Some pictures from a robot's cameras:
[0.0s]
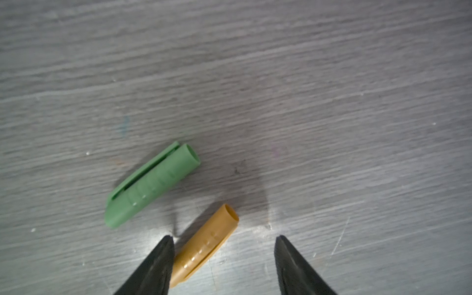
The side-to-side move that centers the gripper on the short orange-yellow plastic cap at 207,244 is 9 millimeters to the left.
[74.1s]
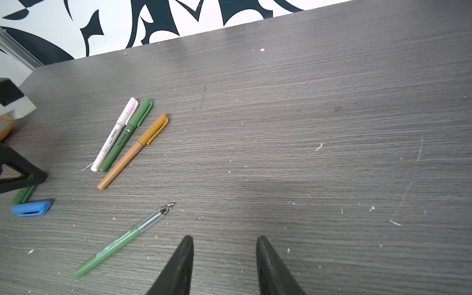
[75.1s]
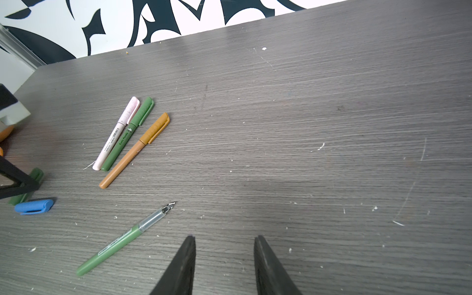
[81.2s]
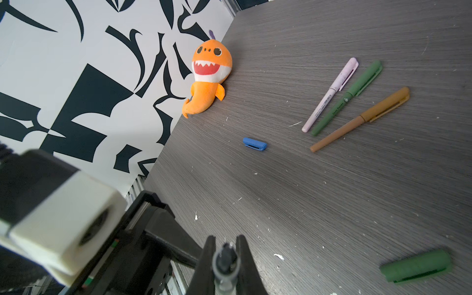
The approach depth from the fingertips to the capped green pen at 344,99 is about 205 millimeters.
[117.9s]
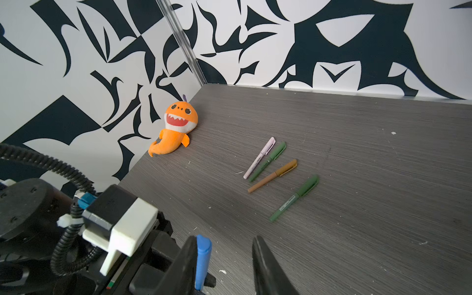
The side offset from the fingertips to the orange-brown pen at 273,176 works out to 121 millimeters to the right.
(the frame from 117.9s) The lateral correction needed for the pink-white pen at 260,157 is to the right.
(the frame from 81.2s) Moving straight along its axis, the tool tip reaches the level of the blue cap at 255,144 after 250 millimeters.
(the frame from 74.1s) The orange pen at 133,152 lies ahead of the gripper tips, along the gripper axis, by 161 millimeters.
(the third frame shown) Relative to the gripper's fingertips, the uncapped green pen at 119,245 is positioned 118 millimeters to the left, 89 millimeters down and 61 millimeters forward.
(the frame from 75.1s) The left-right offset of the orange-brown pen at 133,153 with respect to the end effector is 136 millimeters to the left.
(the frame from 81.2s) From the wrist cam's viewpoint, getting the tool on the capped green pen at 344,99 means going up.
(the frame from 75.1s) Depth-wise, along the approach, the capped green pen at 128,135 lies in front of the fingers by 193 millimeters.
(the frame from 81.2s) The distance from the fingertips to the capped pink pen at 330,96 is 294 millimeters.
